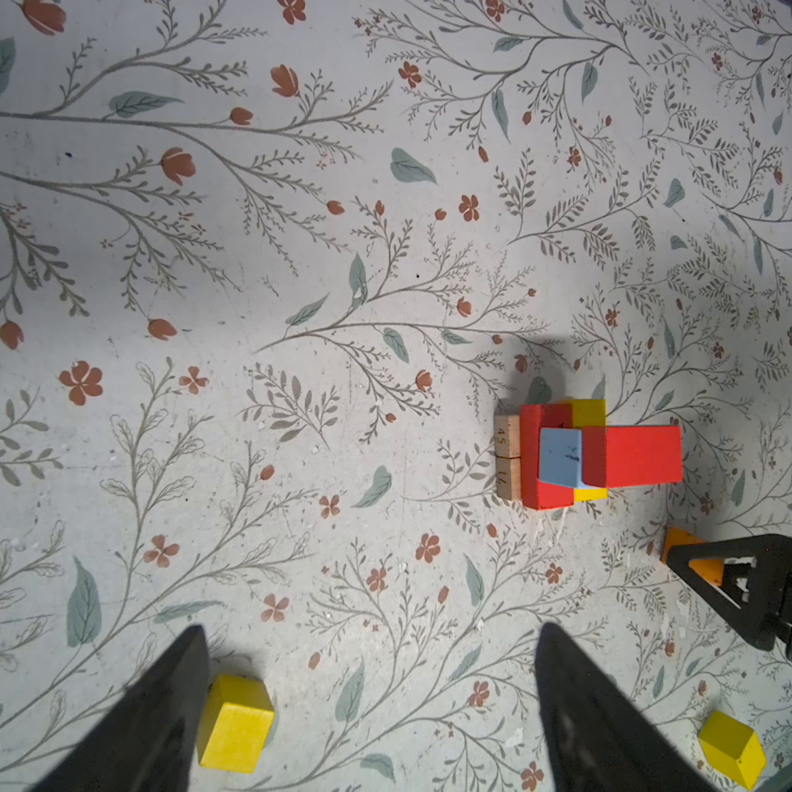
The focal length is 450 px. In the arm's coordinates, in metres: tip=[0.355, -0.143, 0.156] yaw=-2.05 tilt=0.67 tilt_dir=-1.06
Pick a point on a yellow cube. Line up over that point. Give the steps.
Yellow cube: at (235, 721)
Where the gripper would land: (252, 527)
Offset right in the image: about -0.010 m
Offset up in the image: about -0.074 m
Image right, in the arm's axes = (cos(yaw), sin(yaw)) = (cos(-2.05), sin(-2.05)) = (-0.461, -0.887)
Image up, in the arm's axes = (-sin(yaw), cos(yaw)) = (0.887, -0.461)
Move = offset right * image right + offset up * image up = -0.010 * (-0.461, -0.887) + (-0.074) * (0.887, -0.461) = (-0.061, 0.043) m
Target = tip + move = (0.355, -0.143) + (-0.061, 0.043) = (0.294, -0.100) m
Length of the move = sqrt((-0.061)^2 + 0.043^2) = 0.075 m
Lined up to begin with (within 0.02 m)? 0.075 >= 0.02, so no
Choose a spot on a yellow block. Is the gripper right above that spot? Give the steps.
Yellow block: at (588, 408)
Where the gripper would land: (252, 527)
Offset right in the image: about 0.204 m
Offset up in the image: about 0.059 m
Image right, in the arm's axes = (cos(yaw), sin(yaw)) = (cos(-2.05), sin(-2.05)) = (-0.461, -0.887)
Image up, in the arm's axes = (-sin(yaw), cos(yaw)) = (0.887, -0.461)
Move = offset right * image right + offset up * image up = 0.204 * (-0.461, -0.887) + 0.059 * (0.887, -0.461) = (-0.042, -0.208) m
Target = tip + move = (0.355, -0.143) + (-0.042, -0.208) = (0.313, -0.351) m
Length of the move = sqrt((-0.042)^2 + (-0.208)^2) = 0.212 m
Lined up (within 0.02 m)? 0.212 >= 0.02, so no
